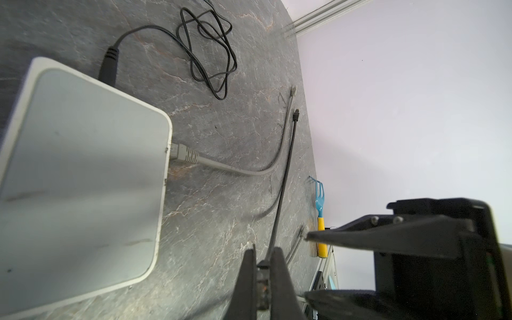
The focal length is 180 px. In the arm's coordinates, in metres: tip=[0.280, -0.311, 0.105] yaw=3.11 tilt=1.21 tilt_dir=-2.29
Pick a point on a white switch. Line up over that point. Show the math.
White switch: pixel (83, 171)
Where the gripper would land: (155, 251)
Gap right in the picture ~ -0.060 m
Gap up in the picture ~ 0.041 m
Picture right, in the arm's axes = (cos(yaw), sin(yaw)) = (cos(3.11), sin(3.11)) = (-1.000, 0.032)
Picture up, in the arm's axes = (-sin(yaw), cos(yaw)) = (-0.032, -1.000)
Move = gap right * picture right + gap up * picture up = -0.060 * (-1.000, 0.032) + 0.041 * (-0.032, -1.000) = (0.059, -0.043) m
Goal = tip + move = (0.280, -0.311) + (0.059, -0.043) = (0.339, -0.354) m
Distance to move = sqrt(0.059**2 + (-0.043)**2) = 0.073 m
Already lined up (within 0.02 m)? 0.073 >= 0.02, so no
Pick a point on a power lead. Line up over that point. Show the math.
Power lead: pixel (109, 63)
Where the gripper would land: (155, 251)
Gap right in the picture ~ -0.062 m
Gap up in the picture ~ 0.105 m
Picture right, in the arm's axes = (cos(yaw), sin(yaw)) = (cos(3.11), sin(3.11)) = (-1.000, 0.032)
Picture up, in the arm's axes = (-sin(yaw), cos(yaw)) = (-0.032, -1.000)
Move = gap right * picture right + gap up * picture up = -0.062 * (-1.000, 0.032) + 0.105 * (-0.032, -1.000) = (0.059, -0.107) m
Goal = tip + move = (0.280, -0.311) + (0.059, -0.107) = (0.339, -0.418) m
Distance to move = sqrt(0.059**2 + (-0.107)**2) = 0.122 m
Already lined up (within 0.02 m)? 0.122 >= 0.02, so no
